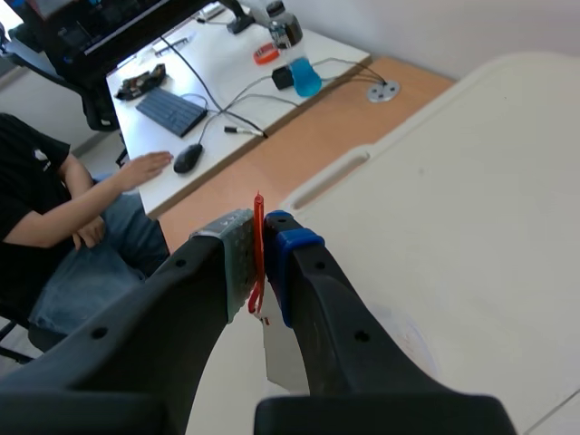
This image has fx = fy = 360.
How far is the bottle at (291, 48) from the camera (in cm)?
83.5
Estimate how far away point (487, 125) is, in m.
0.36
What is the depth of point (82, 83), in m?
1.13
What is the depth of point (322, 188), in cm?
40.2
